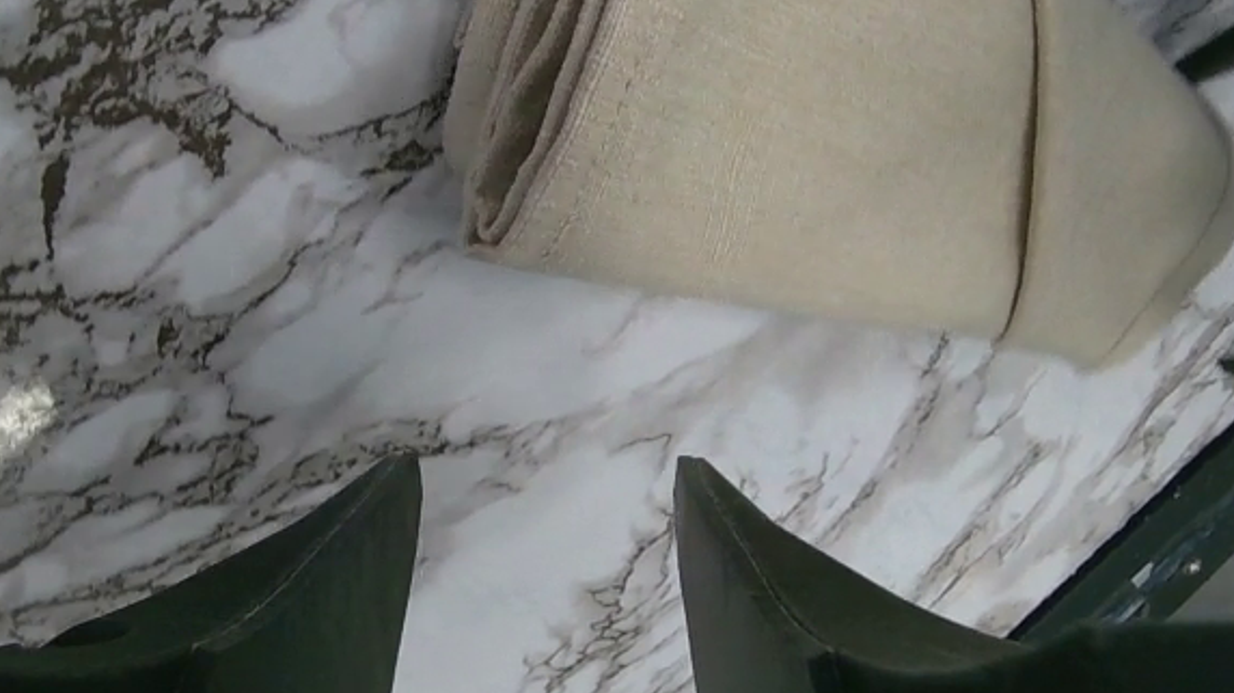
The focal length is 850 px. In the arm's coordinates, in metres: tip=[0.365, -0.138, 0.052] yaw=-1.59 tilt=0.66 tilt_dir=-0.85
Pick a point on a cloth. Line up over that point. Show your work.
Cloth: at (794, 76)
Spot straight below the gripper: (470, 398)
Error right in the picture ≈ 0.046 m
Error up in the picture ≈ 0.065 m
Picture right, in the arm's axes = (cos(yaw), sin(yaw)) = (cos(-1.59), sin(-1.59)) = (-0.019, -1.000)
Picture up, in the arm's axes = (-sin(yaw), cos(yaw)) = (1.000, -0.019)
Move = error right × picture right + error up × picture up = 0.046 × (-0.019, -1.000) + 0.065 × (1.000, -0.019) = (0.064, -0.047) m
New position = tip + move = (0.365, -0.138) + (0.064, -0.047) = (0.429, -0.185) m
Length of the move = √(0.064² + (-0.047)²) = 0.079 m
Lined up before moving (within 0.02 m)? 0.079 ≥ 0.02, so no
